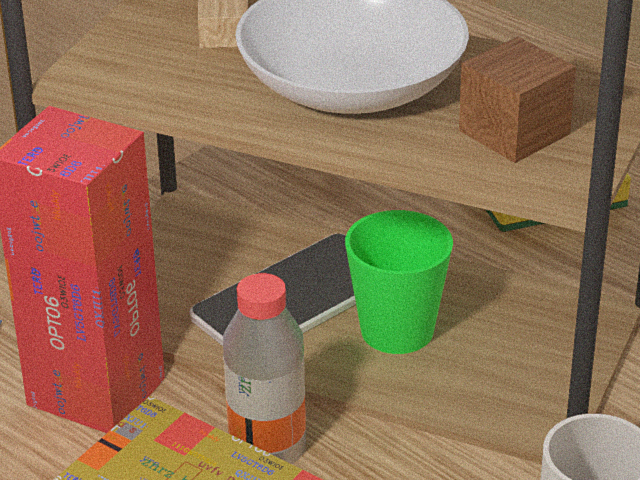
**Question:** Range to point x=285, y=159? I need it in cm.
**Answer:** The distance from the camera to point x=285, y=159 is 108.0 centimetres.

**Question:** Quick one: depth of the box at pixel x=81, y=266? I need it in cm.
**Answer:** The distance between the lens and the box at pixel x=81, y=266 is 108.5 centimetres.

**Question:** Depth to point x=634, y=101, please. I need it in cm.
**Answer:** In camera coordinates, point x=634, y=101 has a depth of 112.2 centimetres.

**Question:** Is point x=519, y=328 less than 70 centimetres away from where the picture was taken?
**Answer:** No

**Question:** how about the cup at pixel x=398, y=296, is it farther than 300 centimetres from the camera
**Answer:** No

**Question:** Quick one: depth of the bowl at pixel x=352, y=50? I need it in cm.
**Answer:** Judging by eye, the bowl at pixel x=352, y=50 is 117.1 centimetres from the camera.

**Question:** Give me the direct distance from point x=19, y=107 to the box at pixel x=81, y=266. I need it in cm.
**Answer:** The Euclidean distance from point x=19, y=107 to the box at pixel x=81, y=266 measures 12.7 centimetres.

